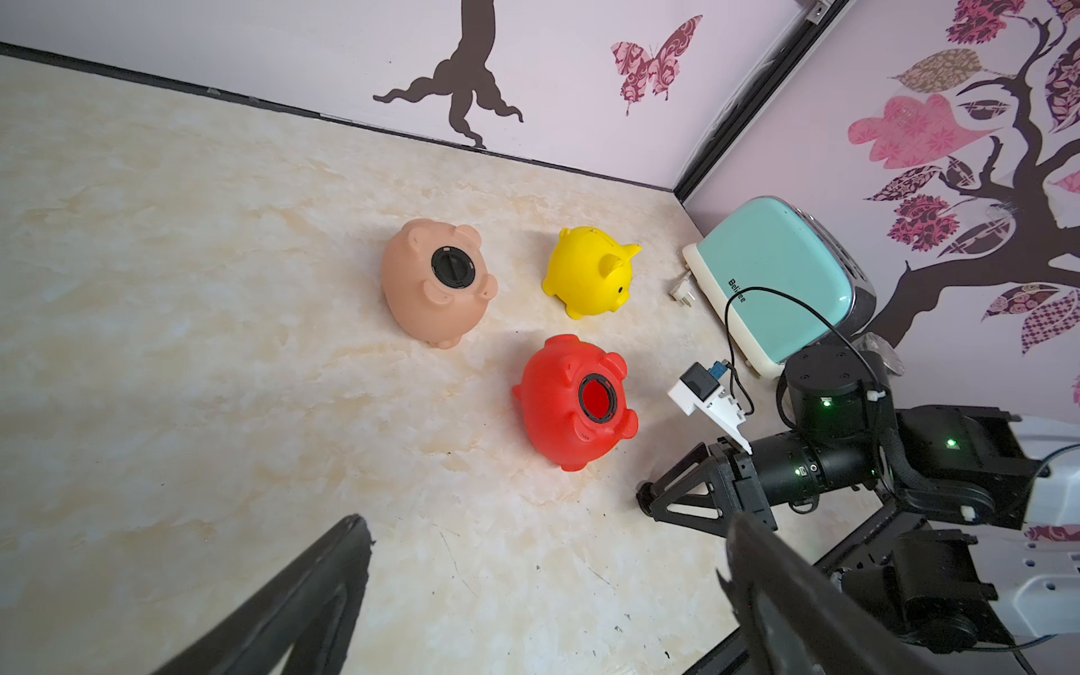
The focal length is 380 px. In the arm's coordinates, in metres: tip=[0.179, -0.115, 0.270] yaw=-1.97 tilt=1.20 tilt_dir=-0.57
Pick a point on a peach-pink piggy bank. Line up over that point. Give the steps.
Peach-pink piggy bank: pixel (440, 287)
Spot straight below the gripper: (403, 617)
Gap right in the picture ≈ -0.031 m (as if seen from straight overhead; perspective puts the point's pixel right of the landing spot)
Gap up in the picture ≈ 0.222 m
Picture right, in the arm's axes = (cos(yaw), sin(yaw)) = (cos(-1.97), sin(-1.97)) = (-0.389, -0.921)
Picture up, in the arm's axes = (-sin(yaw), cos(yaw)) = (0.921, -0.389)
Move = gap right × picture right + gap up × picture up = -0.031 × (-0.389, -0.921) + 0.222 × (0.921, -0.389) = (0.217, -0.058) m
Goal = tip + move = (0.179, -0.115) + (0.217, -0.058) = (0.396, -0.173) m
Length of the move = √(0.217² + (-0.058)²) = 0.225 m
Lined up already (within 0.02 m)? 0.225 ≥ 0.02, so no
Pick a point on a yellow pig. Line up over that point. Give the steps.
Yellow pig: pixel (590, 273)
Spot straight below the gripper: (403, 617)
Gap right in the picture ≈ 0.143 m
Gap up in the picture ≈ 0.327 m
Picture right, in the arm's axes = (cos(yaw), sin(yaw)) = (cos(-1.97), sin(-1.97)) = (-0.389, -0.921)
Picture up, in the arm's axes = (-sin(yaw), cos(yaw)) = (0.921, -0.389)
Move = gap right × picture right + gap up × picture up = 0.143 × (-0.389, -0.921) + 0.327 × (0.921, -0.389) = (0.246, -0.259) m
Goal = tip + move = (0.179, -0.115) + (0.246, -0.259) = (0.425, -0.374) m
Length of the move = √(0.246² + (-0.259)²) = 0.357 m
Lined up already (within 0.02 m)? 0.357 ≥ 0.02, so no
